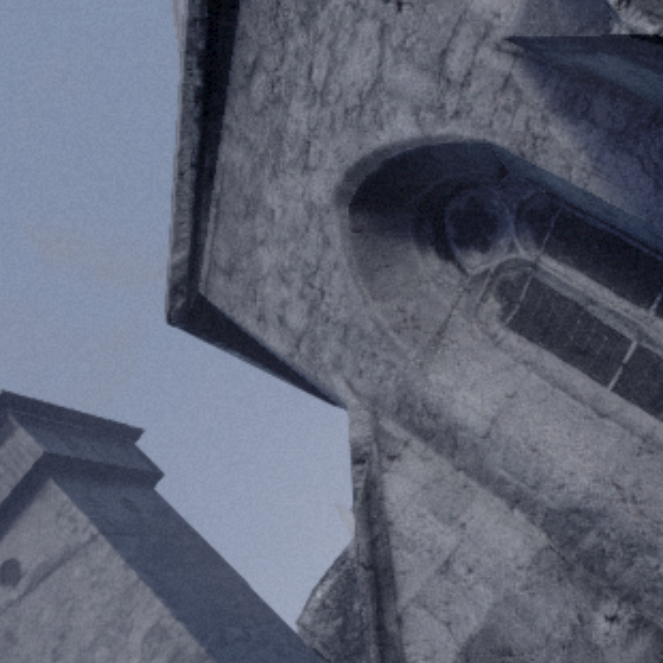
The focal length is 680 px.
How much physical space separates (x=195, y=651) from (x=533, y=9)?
12111 mm

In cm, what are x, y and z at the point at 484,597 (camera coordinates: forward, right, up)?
(338, 78, -133)

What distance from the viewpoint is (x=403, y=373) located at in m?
3.82

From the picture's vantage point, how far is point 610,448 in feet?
10.8

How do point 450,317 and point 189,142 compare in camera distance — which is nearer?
point 450,317

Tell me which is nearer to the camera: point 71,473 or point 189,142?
point 189,142

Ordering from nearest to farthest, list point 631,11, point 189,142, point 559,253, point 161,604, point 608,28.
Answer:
point 631,11
point 608,28
point 559,253
point 189,142
point 161,604

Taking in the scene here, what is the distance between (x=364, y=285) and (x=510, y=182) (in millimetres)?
978

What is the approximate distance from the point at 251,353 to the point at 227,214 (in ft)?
5.37

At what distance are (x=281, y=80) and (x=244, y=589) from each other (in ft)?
44.0

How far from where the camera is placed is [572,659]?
10.4 ft

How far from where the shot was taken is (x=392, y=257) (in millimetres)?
3888

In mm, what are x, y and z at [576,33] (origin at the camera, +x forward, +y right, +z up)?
(1829, 694, 844)

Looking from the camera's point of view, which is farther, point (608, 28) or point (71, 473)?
point (71, 473)

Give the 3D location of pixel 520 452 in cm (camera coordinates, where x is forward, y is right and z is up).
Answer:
(343, 98, -62)

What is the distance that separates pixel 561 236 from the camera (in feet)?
11.3

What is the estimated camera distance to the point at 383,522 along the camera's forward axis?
3683 mm

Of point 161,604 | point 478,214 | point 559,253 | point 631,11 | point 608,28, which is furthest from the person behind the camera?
point 161,604

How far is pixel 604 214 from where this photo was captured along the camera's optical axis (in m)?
3.03

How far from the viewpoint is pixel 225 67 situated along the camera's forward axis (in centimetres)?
409

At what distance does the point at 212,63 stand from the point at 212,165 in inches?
24.7

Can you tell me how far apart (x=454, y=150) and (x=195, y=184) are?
1.89 m

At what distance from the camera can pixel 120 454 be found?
16771mm
